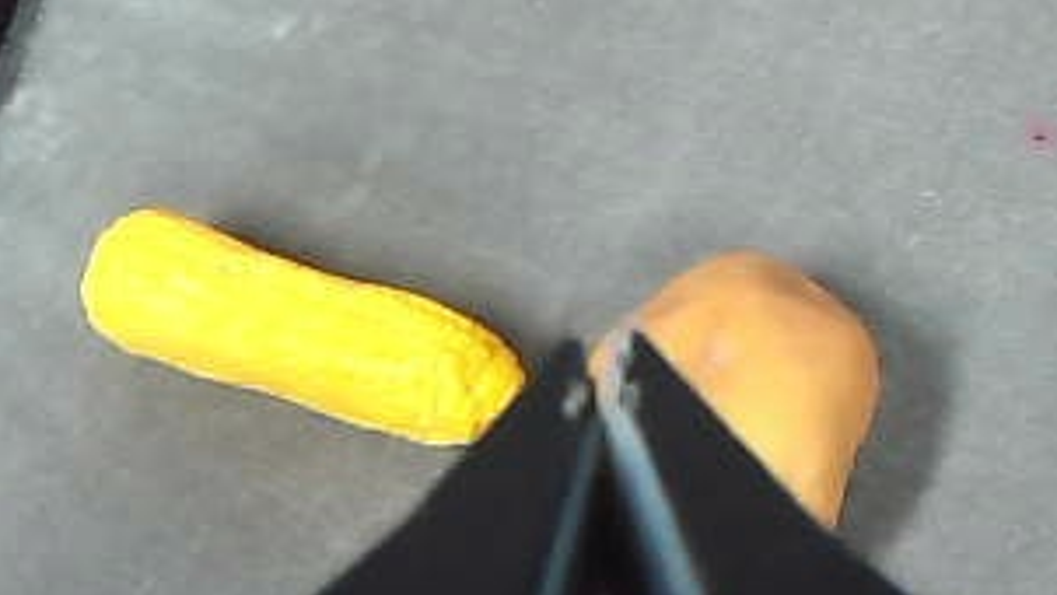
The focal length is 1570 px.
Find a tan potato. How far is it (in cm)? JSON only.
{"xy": [775, 355], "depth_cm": 34.6}
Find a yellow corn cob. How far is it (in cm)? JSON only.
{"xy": [183, 295], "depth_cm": 41.5}
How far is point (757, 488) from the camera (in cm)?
10.1
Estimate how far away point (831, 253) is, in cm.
41.5
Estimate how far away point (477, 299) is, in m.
0.43
